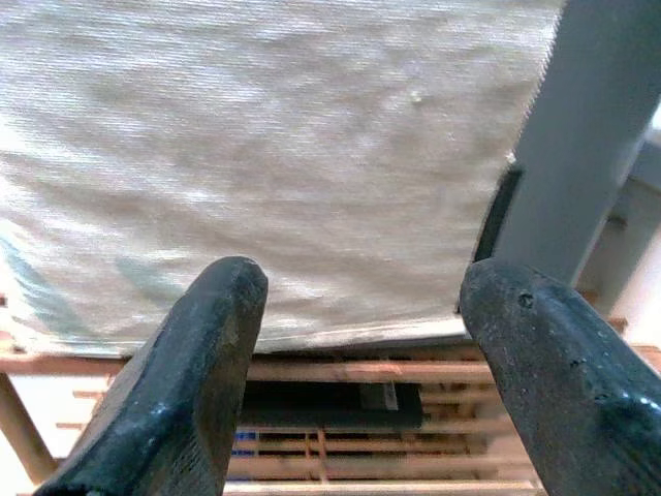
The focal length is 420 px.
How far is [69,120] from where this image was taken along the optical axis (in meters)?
0.232

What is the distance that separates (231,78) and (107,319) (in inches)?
8.01

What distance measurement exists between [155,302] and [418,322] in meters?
0.204

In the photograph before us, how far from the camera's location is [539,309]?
0.072 meters

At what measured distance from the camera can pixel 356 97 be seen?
240 mm

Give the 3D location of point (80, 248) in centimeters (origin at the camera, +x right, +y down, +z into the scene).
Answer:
(-16.7, 0.4, 27.6)

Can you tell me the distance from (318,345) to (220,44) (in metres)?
0.227

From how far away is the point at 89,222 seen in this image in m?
0.267

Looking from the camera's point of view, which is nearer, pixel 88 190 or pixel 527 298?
pixel 527 298

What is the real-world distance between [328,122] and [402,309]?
161 millimetres

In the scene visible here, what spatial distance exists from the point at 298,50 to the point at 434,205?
0.437ft

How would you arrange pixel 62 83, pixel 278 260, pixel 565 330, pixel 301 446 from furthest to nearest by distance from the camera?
pixel 301 446, pixel 278 260, pixel 62 83, pixel 565 330

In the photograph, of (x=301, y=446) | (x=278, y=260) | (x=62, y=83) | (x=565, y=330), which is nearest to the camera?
(x=565, y=330)

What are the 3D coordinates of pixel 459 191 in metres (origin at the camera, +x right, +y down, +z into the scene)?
(0.087, -0.035, 0.284)

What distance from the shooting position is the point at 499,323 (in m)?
0.085

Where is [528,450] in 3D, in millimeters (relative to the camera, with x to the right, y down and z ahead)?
(37, 39, 78)

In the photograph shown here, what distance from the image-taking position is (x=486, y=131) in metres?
0.262

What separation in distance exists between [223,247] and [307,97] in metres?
0.114

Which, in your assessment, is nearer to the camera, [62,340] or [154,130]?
[154,130]

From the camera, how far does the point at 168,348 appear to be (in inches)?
2.46

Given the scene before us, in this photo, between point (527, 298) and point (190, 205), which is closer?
point (527, 298)

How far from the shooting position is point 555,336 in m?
0.067

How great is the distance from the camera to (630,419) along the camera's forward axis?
0.181 feet
